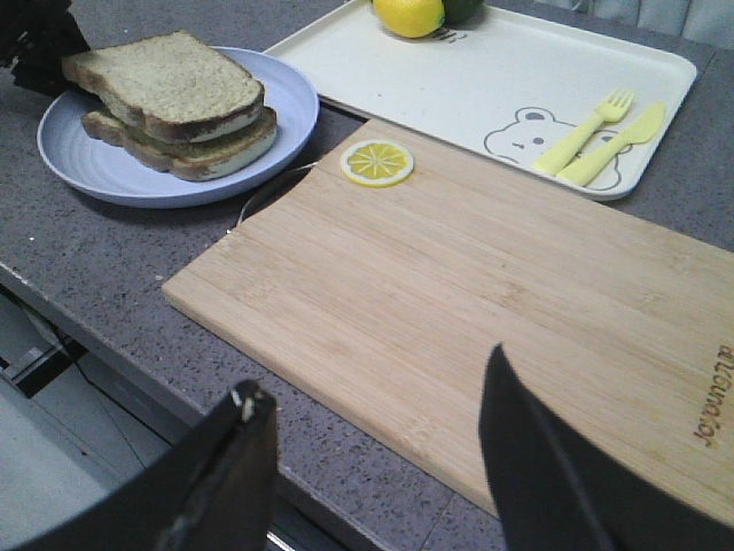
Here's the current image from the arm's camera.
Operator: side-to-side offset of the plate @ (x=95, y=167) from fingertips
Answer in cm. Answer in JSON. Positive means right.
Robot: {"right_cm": -22.5}
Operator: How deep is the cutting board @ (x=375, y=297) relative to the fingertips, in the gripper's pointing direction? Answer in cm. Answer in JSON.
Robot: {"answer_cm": 22.4}
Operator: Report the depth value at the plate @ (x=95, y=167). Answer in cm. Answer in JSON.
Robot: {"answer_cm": 46.6}
